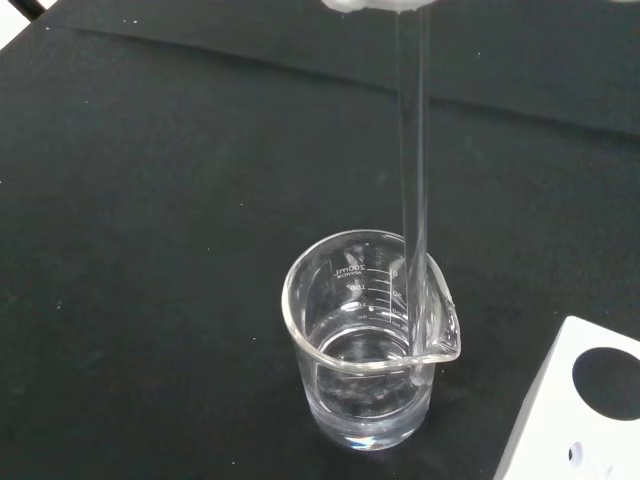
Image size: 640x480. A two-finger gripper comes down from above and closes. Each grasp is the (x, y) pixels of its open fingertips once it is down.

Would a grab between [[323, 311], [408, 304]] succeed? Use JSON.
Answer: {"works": false, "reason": "too_narrow"}

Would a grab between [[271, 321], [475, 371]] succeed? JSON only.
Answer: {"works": true}

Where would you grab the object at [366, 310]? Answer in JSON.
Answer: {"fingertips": [[268, 327], [474, 326]]}

